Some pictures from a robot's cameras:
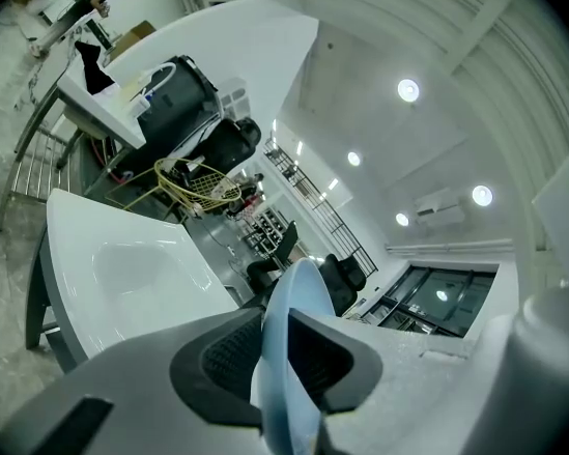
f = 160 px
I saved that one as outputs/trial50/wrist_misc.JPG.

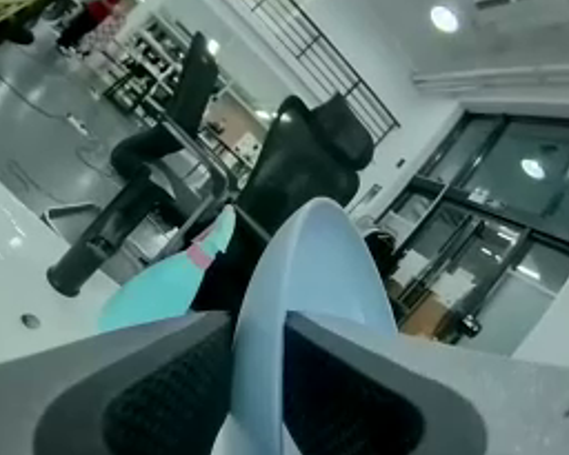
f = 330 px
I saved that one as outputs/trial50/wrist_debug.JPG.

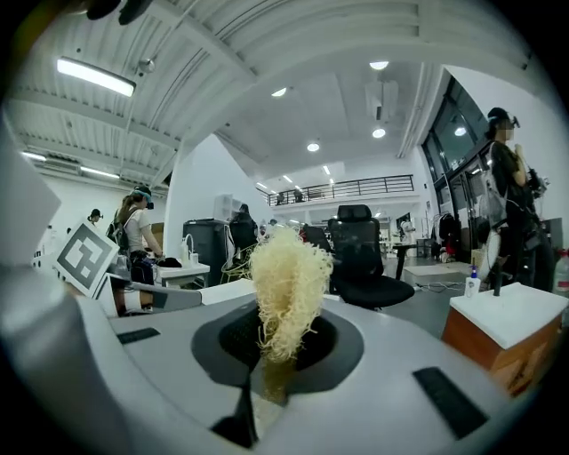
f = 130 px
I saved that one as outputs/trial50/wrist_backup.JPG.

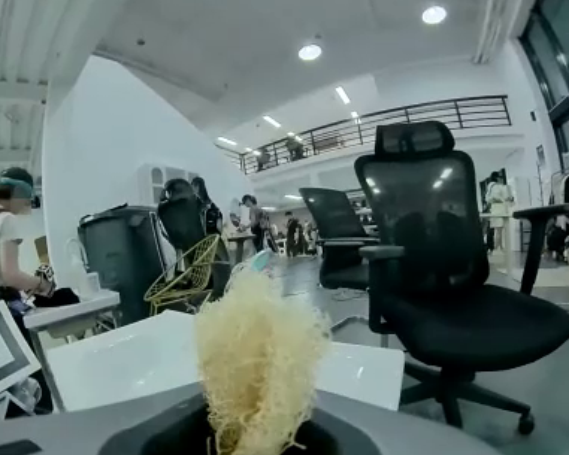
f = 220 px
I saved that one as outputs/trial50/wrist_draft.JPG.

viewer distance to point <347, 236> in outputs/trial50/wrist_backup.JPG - 119 centimeters
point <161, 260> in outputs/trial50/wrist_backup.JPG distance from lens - 115 centimeters
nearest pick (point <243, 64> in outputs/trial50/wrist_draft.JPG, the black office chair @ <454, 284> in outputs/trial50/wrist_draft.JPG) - the black office chair @ <454, 284> in outputs/trial50/wrist_draft.JPG
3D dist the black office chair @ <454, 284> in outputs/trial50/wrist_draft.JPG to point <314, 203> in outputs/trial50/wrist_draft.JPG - 83 centimeters
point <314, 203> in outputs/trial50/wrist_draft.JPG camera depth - 135 centimeters
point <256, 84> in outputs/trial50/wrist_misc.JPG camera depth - 213 centimeters
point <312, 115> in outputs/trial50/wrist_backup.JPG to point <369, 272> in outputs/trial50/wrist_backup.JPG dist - 569 centimeters
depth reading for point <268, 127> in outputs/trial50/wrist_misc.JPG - 360 centimeters
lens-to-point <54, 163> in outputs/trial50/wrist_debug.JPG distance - 156 centimeters
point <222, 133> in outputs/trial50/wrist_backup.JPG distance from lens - 514 centimeters
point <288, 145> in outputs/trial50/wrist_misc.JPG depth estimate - 646 centimeters
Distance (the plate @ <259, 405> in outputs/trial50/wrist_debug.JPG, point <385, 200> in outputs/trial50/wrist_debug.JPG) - 572 centimeters
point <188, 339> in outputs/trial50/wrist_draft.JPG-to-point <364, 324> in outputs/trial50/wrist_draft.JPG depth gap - 104 centimeters
